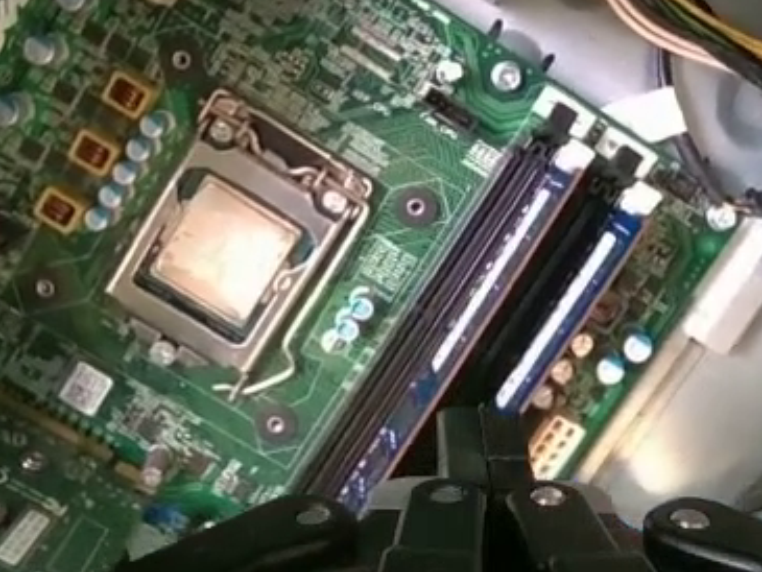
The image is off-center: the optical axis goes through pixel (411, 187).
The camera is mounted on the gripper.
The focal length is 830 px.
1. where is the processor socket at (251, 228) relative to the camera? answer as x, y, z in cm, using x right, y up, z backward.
(-4.4, -1.1, -22.4)
